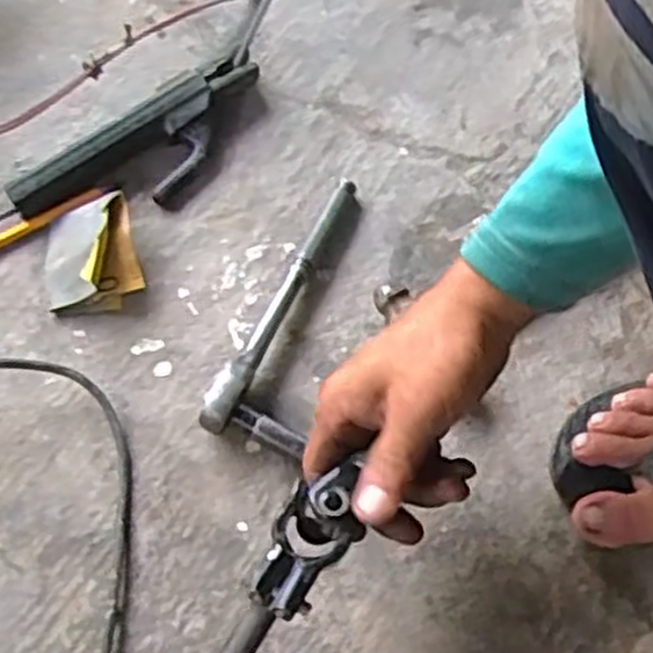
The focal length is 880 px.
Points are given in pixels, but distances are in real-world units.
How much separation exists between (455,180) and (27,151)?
0.302 meters

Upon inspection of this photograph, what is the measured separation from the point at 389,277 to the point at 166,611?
0.853 ft

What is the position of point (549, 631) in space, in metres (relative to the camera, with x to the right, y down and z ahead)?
(0.132, 0.180, 0.506)

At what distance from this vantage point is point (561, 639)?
50.4 centimetres

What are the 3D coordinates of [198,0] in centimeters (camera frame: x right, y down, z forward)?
(-9.7, -24.2, 70.1)

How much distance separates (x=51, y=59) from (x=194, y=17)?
11.1 cm

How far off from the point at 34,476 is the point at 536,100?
0.434 m

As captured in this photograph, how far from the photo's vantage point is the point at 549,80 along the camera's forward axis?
66.6cm

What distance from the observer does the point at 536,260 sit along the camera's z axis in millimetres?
434

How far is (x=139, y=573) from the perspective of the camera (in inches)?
20.56

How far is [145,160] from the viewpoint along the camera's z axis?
62.5 cm

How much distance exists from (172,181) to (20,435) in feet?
0.660

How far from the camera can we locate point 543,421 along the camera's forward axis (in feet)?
1.829

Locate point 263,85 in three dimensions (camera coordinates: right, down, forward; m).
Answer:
(-0.045, -0.170, 0.658)

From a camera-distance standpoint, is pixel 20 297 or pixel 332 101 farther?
pixel 332 101

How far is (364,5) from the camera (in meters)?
0.692

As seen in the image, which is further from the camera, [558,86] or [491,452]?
[558,86]

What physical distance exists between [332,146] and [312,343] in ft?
0.488

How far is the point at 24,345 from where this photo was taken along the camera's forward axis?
0.585 m

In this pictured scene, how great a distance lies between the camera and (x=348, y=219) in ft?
2.008
